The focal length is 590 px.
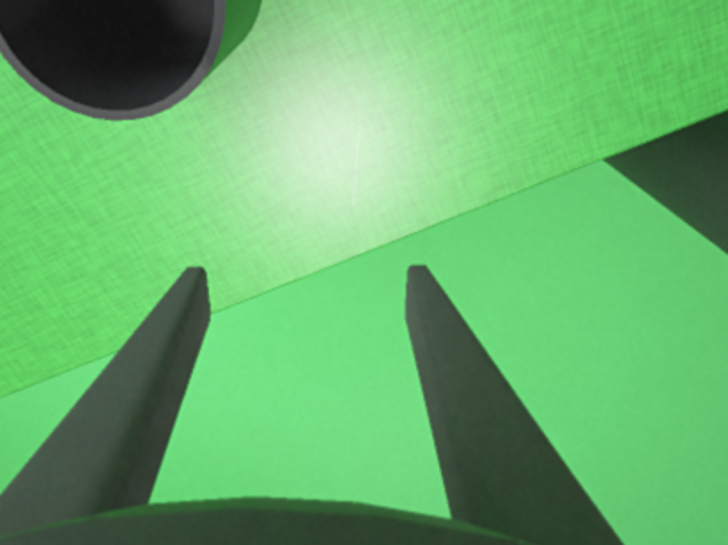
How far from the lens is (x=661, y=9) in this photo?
25.0 centimetres

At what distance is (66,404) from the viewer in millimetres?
1477

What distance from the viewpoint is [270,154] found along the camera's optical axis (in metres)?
0.272

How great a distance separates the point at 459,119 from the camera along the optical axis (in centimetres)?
26.9

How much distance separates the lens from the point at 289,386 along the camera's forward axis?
1.483 metres

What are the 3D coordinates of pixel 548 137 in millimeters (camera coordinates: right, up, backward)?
(85, 64, -275)

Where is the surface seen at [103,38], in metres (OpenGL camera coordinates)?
(-0.099, 0.089, -0.211)

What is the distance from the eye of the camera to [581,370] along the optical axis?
1501 millimetres

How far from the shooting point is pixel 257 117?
26.3 centimetres

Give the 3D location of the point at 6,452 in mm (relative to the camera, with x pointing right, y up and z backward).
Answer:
(-958, -478, -1546)

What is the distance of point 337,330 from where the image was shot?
1.406 meters

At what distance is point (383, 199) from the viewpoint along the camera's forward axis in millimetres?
286
